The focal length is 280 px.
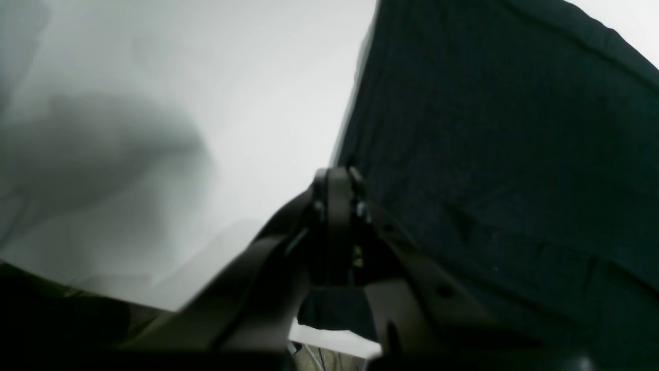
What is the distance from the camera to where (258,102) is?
20.7 cm

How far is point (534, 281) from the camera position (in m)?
0.238

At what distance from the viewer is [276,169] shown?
0.205m

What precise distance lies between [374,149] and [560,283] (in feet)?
0.658

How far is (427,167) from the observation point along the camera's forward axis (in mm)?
234

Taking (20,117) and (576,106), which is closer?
(20,117)

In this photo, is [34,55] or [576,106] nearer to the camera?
[34,55]

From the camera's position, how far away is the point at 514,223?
24.0cm

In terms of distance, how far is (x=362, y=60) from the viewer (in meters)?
0.224

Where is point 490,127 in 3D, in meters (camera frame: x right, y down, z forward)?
(0.137, -0.054, 0.245)

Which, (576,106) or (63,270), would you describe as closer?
(63,270)

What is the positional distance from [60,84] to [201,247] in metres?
0.145

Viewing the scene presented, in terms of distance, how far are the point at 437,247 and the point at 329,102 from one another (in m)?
0.145

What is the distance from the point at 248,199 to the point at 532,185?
24.0cm

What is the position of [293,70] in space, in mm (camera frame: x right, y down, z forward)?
(-32, -90, 214)

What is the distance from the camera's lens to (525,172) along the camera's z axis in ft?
0.807

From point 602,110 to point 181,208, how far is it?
377 millimetres

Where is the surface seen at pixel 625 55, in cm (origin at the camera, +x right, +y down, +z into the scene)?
(29.2, -13.3, 27.4)

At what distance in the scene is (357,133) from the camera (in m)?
0.223

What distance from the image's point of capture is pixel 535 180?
24.6 cm

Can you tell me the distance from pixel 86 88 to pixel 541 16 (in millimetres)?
385
